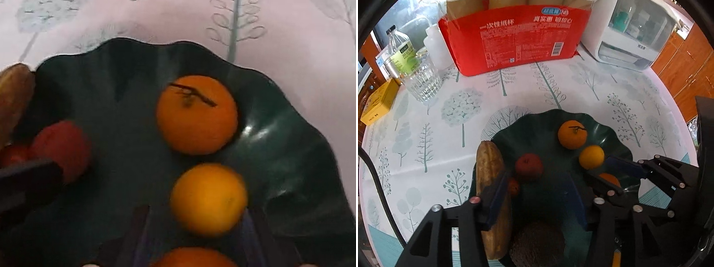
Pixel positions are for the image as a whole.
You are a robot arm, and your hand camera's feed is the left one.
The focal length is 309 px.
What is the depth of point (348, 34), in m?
0.20
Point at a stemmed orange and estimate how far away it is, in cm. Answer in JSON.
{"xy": [196, 114], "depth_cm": 14.3}
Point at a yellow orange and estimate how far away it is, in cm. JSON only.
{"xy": [208, 199], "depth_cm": 12.5}
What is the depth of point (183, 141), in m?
0.15
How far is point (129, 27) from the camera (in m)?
0.22
